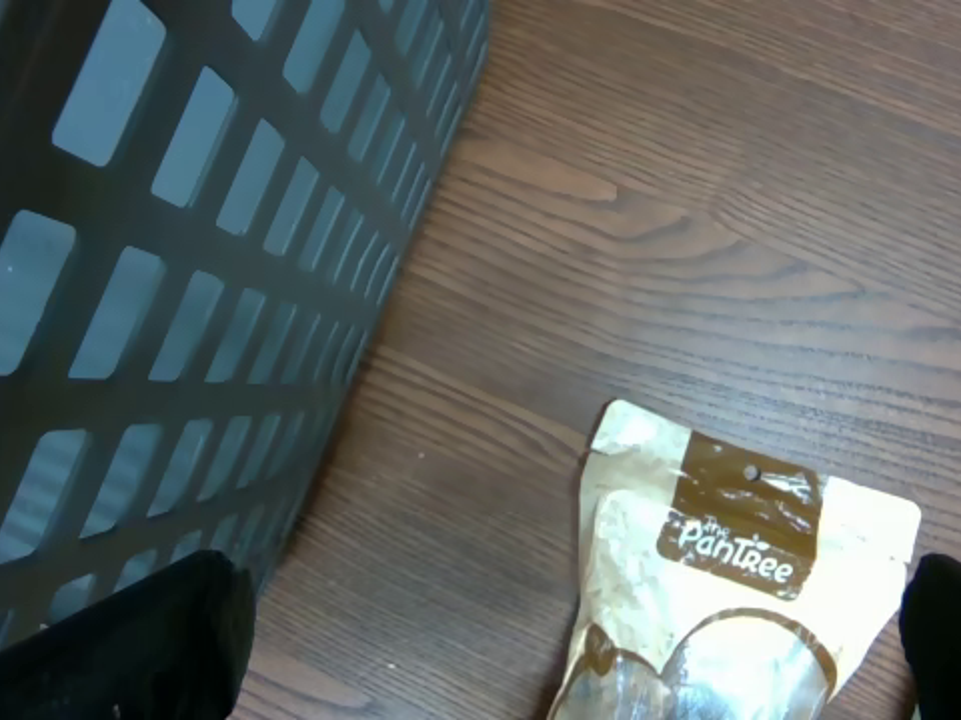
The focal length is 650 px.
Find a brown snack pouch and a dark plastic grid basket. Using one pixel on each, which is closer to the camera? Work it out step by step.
Brown snack pouch: at (745, 553), depth ~ 29.9 cm
Dark plastic grid basket: at (181, 149), depth ~ 13.0 cm
Comparison: 13.0 < 29.9
Answer: dark plastic grid basket
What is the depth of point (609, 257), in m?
0.330
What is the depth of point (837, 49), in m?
0.332
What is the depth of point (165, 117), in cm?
12.1
